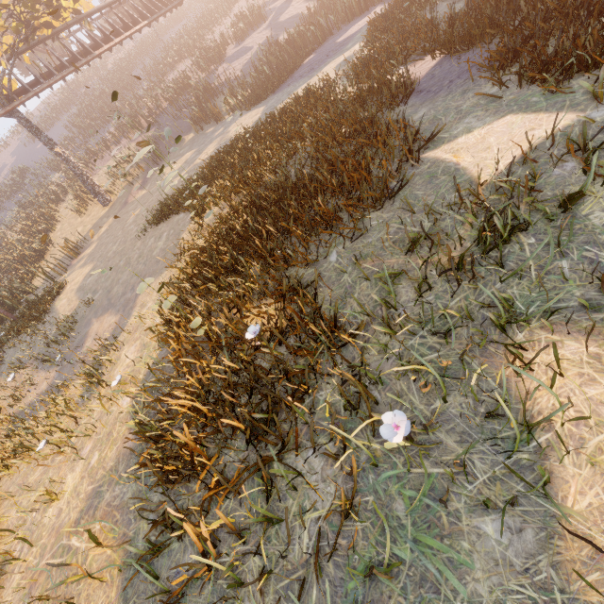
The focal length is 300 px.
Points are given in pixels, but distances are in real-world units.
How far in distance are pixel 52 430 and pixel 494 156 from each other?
334 inches

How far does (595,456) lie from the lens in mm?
1682

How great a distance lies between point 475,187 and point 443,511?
129 inches

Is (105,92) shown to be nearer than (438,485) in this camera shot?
No

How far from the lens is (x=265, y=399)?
305 cm

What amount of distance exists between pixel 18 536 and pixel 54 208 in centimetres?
3316

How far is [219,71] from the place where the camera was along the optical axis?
75.7 feet

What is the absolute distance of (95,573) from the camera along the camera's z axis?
282 centimetres

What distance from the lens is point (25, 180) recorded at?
34875 mm

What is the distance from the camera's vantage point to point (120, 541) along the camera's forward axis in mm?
3084

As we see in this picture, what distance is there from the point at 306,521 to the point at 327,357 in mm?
1394

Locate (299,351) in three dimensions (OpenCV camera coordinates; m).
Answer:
(-0.02, 0.47, 2.89)

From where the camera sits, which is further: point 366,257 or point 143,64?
point 143,64

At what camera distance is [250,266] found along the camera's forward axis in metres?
5.19

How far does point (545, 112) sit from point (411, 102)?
3.08m

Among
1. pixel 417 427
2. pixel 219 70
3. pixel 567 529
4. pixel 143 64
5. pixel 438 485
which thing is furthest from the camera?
pixel 143 64

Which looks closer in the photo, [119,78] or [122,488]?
[122,488]

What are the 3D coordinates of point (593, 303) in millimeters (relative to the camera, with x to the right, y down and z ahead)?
(2060, 10, 2137)

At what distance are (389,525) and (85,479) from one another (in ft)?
13.7

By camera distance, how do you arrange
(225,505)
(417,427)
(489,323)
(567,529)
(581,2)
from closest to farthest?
1. (567,529)
2. (417,427)
3. (489,323)
4. (225,505)
5. (581,2)

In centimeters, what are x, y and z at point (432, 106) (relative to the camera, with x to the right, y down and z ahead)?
(234, -350, 540)

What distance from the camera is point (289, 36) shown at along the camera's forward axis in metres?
17.2

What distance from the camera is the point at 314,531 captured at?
2.20 m
